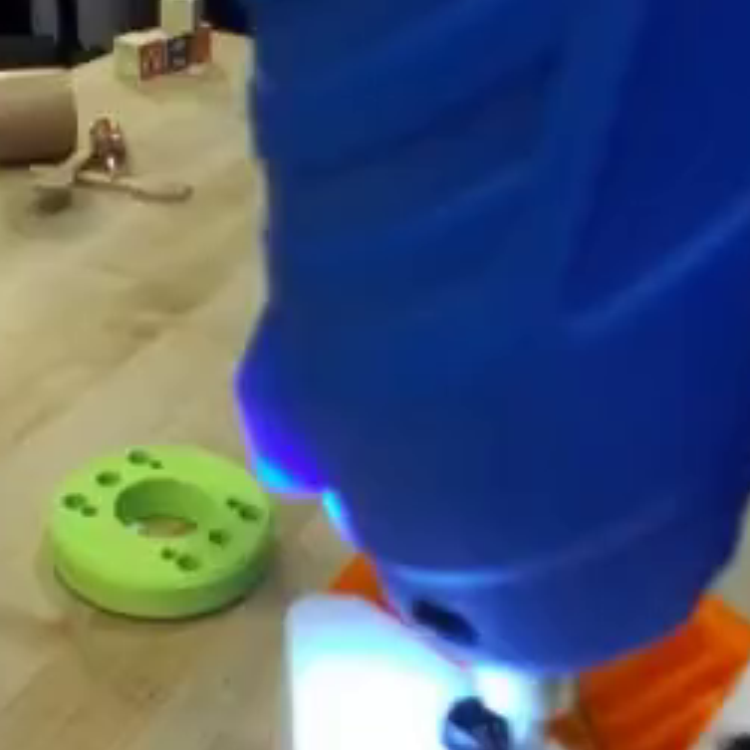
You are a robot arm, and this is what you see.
Query: narrower than 6 inches, the green disc at (162, 512)?
Result: yep
Query: Range to the green disc at (162, 512), in inches? Number only.
Result: 17.4
